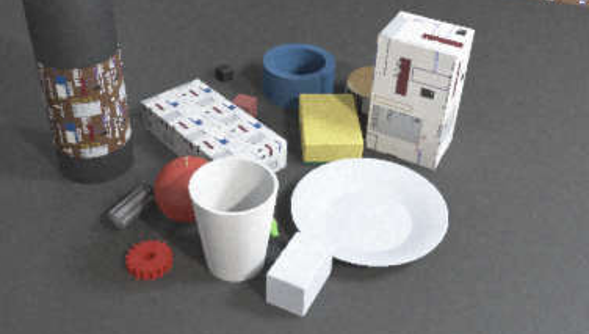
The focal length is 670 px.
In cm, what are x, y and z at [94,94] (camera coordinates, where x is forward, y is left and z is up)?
(72.0, 21.4, 7.8)

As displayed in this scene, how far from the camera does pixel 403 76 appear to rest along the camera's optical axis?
775 mm

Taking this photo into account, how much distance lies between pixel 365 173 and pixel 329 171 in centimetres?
4.4

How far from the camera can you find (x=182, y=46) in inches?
41.49

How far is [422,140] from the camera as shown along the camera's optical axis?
81.3 centimetres

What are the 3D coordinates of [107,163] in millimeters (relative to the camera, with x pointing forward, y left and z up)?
(780, 216, 4)

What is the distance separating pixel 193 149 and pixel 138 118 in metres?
0.140

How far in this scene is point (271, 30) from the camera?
110.5 cm

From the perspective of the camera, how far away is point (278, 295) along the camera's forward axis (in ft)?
2.126

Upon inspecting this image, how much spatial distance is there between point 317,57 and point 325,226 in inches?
12.38

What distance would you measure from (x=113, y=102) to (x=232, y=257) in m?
0.230

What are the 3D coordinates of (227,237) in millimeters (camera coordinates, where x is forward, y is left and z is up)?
(632, 62, -65)

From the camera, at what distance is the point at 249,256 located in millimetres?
659

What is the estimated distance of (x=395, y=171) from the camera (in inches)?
31.30

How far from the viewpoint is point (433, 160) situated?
823mm

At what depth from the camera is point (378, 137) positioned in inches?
33.19

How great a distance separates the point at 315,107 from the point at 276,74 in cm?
8.0
